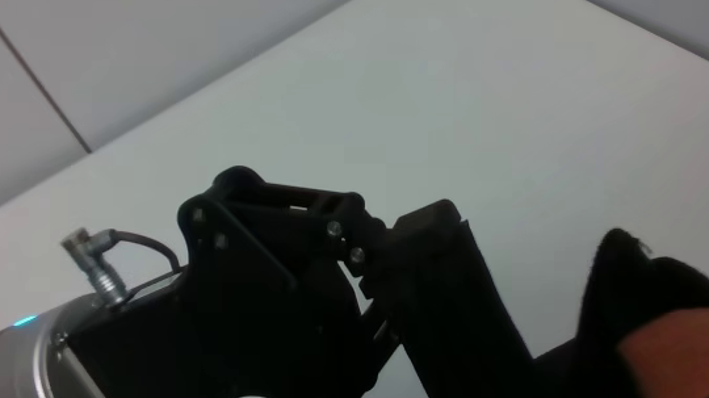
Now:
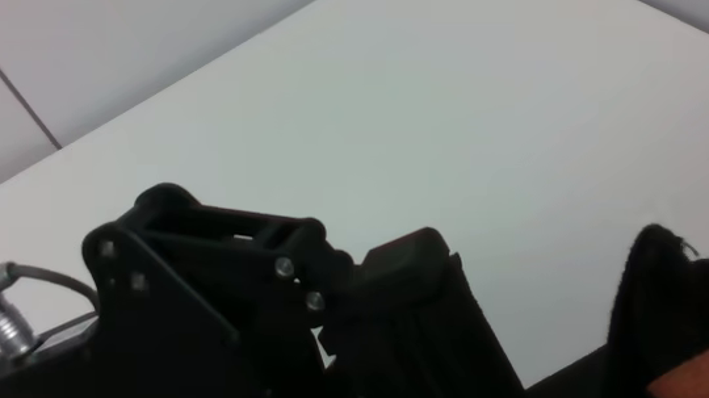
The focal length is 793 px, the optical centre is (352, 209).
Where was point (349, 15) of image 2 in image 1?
[359, 29]
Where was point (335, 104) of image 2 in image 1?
[347, 110]
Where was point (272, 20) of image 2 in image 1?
[286, 34]
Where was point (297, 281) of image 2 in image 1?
[343, 240]
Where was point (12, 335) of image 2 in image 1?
[110, 289]
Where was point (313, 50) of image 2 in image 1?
[325, 61]
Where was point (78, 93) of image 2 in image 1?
[108, 101]
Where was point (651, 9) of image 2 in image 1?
[635, 25]
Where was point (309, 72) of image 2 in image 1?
[322, 82]
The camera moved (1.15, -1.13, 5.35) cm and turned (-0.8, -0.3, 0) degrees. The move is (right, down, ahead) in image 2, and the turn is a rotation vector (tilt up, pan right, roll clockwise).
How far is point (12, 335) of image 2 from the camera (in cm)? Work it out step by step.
In image 1: (110, 289)
Lens distortion: small
Corrected for the turn = (110, 289) rotated by (0.8, 0.3, 0) degrees = (115, 278)
Disparity in x = 115 − 12 = 103 px
Pixels from centre = 115 − 352 = -237 px
Depth = (focal length × move right − pixels from centre × move ahead) ÷ disparity = (793 × 1.15 − (-237) × 5.35) ÷ 103 = (911.95 − (-1267.95)) ÷ 103 = 2179.9 ÷ 103 = 21.2 cm
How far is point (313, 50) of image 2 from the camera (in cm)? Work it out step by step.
In image 1: (325, 61)
Lens distortion: small
Corrected for the turn = (325, 61) rotated by (0.8, 0.3, 0) degrees = (329, 50)
Disparity in x = 329 − 313 = 16 px
Pixels from centre = 329 − 352 = -23 px
Depth = (focal length × move right − pixels from centre × move ahead) ÷ disparity = (793 × 1.15 − (-23) × 5.35) ÷ 16 = (911.95 − (-123.05)) ÷ 16 = 1035 ÷ 16 = 64.7 cm
